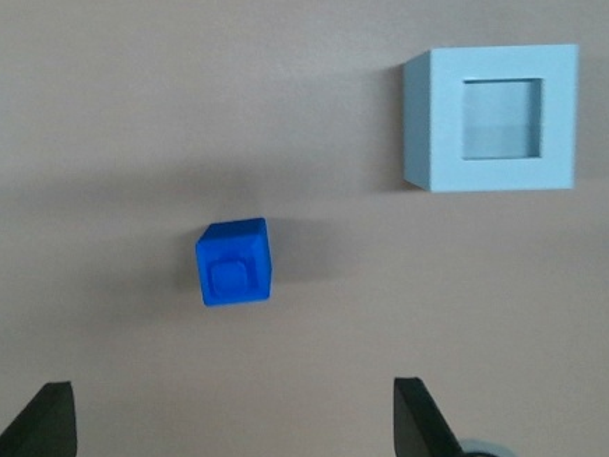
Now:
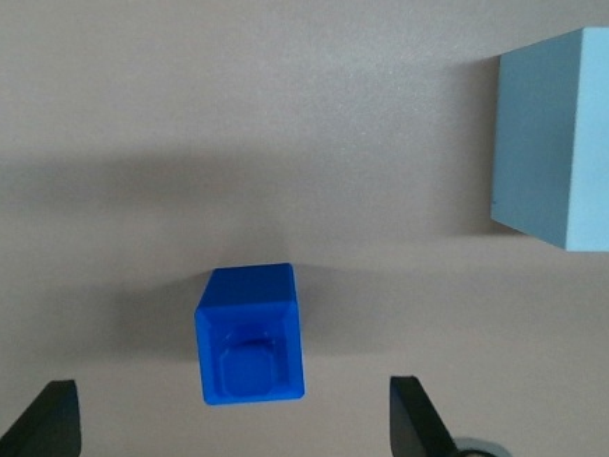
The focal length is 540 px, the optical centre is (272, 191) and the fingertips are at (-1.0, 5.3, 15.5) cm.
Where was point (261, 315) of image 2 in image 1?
[238, 244]
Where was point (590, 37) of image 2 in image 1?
[435, 54]
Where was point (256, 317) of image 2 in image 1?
[235, 246]
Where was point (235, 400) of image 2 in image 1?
[224, 300]
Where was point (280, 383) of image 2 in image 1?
[252, 287]
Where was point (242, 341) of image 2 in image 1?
[225, 260]
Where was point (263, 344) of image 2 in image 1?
[239, 261]
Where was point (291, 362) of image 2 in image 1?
[259, 273]
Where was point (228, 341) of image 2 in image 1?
[216, 261]
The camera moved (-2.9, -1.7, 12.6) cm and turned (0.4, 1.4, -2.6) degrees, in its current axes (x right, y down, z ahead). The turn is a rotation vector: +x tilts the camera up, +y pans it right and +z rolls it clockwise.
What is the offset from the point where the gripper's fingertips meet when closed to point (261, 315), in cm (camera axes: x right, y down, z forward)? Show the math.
Same point in image 1: (238, 244)
Lens distortion: small
With the camera's turn undone = (238, 244) rotated by (-0.4, -1.4, 2.6) degrees = (222, 246)
Parallax in y = 246 - 315 = -69 px
Pixels from centre = 246 - 191 = 55 px
Depth = (focal length * move down - pixels from centre * move ahead) / parallax = (540 * (-1.7) - 55 * 12.6) / (-69) = (-918 - 693) / (-69) = -1611 / (-69) = 23.3 cm
Right of the camera = (x - centre x) * depth / focal length = (261 - 272) * 23.3 / 540 = -0.5 cm
Down from the camera = (y - centre y) * depth / focal length = (315 - 191) * 23.3 / 540 = 5.4 cm
From the fingertips = (right, down, depth) - fingertips = (-0.5, 5.4, 23.3) - (-1.0, 5.3, 15.5) = (0.5, 0.1, 7.8) cm
Is that point where the fingertips would close? no
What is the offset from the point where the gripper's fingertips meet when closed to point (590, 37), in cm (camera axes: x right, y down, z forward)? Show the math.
Same point in image 1: (435, 54)
Lens distortion: small
With the camera's turn undone = (435, 54) rotated by (-0.4, -1.4, 2.6) degrees = (426, 66)
Parallax in x = 426 - 590 = -164 px
Pixels from centre = 426 - 272 = 154 px
Depth = (focal length * move right - pixels from centre * move ahead) / parallax = (540 * (-2.9) - 154 * 12.6) / (-164) = (-1566 - 1940.4) / (-164) = -3506.4 / (-164) = 21.4 cm
Right of the camera = (x - centre x) * depth / focal length = (590 - 272) * 21.4 / 540 = 12.6 cm
Down from the camera = (y - centre y) * depth / focal length = (37 - 191) * 21.4 / 540 = -6.1 cm
From the fingertips = (right, down, depth) - fingertips = (12.6, -6.1, 21.4) - (-1.0, 5.3, 15.5) = (13.6, -11.4, 5.9) cm
Is that point where the fingertips would close? no
